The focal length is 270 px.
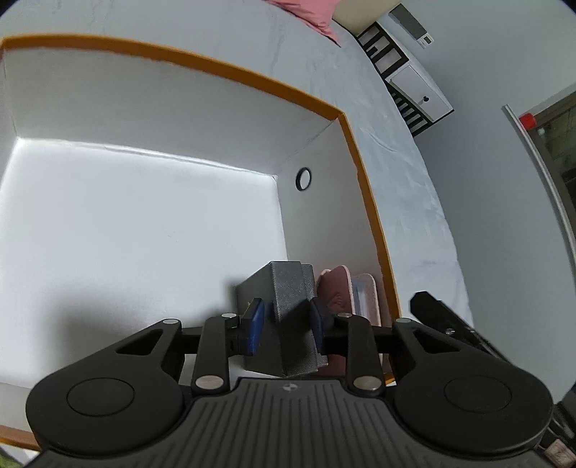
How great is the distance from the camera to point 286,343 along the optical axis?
133mm

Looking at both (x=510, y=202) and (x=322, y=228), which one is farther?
(x=510, y=202)

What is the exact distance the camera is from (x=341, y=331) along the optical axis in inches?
4.07

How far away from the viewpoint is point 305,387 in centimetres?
6.1

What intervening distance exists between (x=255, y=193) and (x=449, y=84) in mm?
1566

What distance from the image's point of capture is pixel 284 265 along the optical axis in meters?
0.153

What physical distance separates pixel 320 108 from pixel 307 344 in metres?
0.183

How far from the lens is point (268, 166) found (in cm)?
28.0

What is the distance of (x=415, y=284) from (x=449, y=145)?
117.7 cm

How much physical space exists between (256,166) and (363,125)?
0.361 m

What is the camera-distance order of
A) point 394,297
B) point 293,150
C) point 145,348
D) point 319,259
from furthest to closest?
1. point 293,150
2. point 319,259
3. point 394,297
4. point 145,348

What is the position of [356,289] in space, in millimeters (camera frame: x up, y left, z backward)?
(-32, -45, -175)

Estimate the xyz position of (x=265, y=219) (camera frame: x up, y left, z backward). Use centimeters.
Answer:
(2.2, 2.4, -27.4)

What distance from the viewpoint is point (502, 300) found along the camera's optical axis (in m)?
0.998

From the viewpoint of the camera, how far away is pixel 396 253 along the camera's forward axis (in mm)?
414

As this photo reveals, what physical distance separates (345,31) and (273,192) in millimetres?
1087

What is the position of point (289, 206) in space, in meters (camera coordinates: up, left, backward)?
(0.035, -0.001, -0.275)

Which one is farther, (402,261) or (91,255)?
(402,261)

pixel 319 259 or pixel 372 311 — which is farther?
pixel 319 259

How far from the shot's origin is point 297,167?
0.872 ft

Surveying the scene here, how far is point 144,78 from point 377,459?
0.752ft

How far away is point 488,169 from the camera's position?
1054 millimetres

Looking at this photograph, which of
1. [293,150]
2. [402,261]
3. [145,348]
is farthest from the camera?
[402,261]
